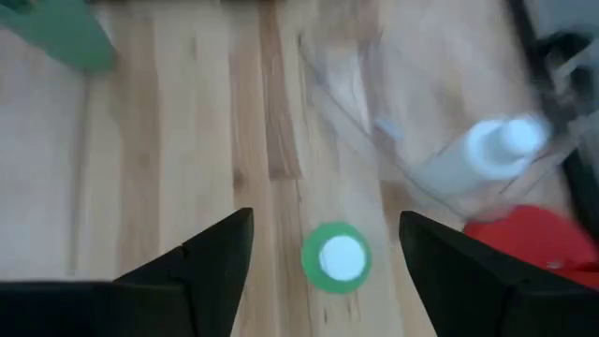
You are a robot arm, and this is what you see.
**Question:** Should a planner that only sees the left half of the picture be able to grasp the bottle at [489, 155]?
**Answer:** no

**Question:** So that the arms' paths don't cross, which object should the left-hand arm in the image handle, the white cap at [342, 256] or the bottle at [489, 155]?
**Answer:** the white cap

